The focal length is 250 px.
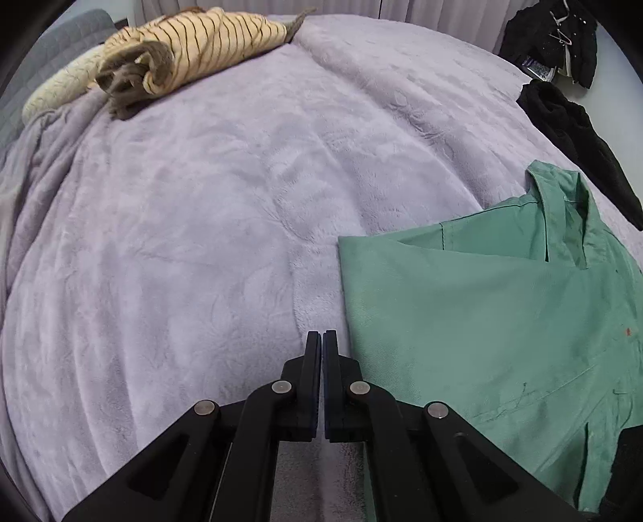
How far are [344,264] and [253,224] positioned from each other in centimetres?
9.4

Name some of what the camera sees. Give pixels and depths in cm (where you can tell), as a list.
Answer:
- green garment (483,314): 16.4 cm
- lilac fleece blanket (193,224): 22.2 cm
- grey quilted headboard (60,44)

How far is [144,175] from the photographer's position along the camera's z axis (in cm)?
25.5

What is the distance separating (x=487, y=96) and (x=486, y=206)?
0.381m

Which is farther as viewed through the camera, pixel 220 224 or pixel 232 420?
pixel 220 224

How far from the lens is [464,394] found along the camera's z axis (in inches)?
5.71

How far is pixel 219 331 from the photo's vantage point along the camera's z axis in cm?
18.2

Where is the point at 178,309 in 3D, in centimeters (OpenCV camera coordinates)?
(-12.4, 3.4, 18.8)

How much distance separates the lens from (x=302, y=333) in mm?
180

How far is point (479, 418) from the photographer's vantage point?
5.56 inches

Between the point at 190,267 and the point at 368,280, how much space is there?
15.6 cm

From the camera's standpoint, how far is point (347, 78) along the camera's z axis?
1.036 ft

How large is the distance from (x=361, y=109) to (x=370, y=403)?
0.333 m

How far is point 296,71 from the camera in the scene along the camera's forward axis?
13.45 inches

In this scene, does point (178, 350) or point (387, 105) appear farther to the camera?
point (387, 105)

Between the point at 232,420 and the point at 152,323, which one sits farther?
the point at 152,323

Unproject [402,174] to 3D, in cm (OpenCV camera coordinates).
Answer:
(8.3, -10.0, 23.3)

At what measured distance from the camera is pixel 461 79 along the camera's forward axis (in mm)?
367
